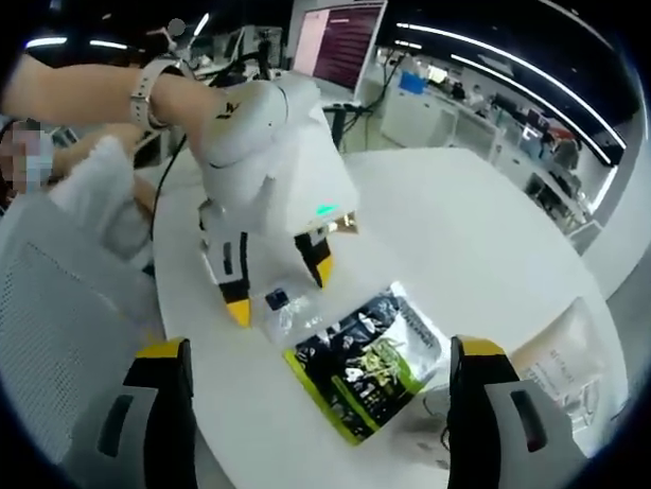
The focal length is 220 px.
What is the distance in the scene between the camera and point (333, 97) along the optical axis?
388 millimetres

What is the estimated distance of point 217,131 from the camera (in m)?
0.063

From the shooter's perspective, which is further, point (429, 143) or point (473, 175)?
point (429, 143)

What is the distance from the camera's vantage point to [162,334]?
0.180 metres

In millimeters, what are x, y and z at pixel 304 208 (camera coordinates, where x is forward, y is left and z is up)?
(95, 9, 15)

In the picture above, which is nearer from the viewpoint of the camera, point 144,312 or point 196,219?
point 144,312

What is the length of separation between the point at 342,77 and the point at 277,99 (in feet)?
1.453

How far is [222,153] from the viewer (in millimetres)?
64

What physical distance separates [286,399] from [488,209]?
58.4 centimetres

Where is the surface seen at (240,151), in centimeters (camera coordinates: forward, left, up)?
(6.4, 2.7, 3.0)

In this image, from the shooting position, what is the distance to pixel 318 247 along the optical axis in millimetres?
209

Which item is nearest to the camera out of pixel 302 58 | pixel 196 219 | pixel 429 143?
pixel 196 219

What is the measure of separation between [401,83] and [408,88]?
0.131 metres

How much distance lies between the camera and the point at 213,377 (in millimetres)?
166

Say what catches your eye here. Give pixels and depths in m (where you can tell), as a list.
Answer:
- sachet (293,315): 0.226 m
- pouch (372,363): 0.198 m
- monitor (340,39)
- wristwatch (143,98)
- pale beige pack (563,368)

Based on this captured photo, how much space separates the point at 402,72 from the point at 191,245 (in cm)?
305.5

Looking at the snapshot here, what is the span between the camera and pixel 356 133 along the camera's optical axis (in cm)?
255.7

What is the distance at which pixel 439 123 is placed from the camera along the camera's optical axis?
1.844 m
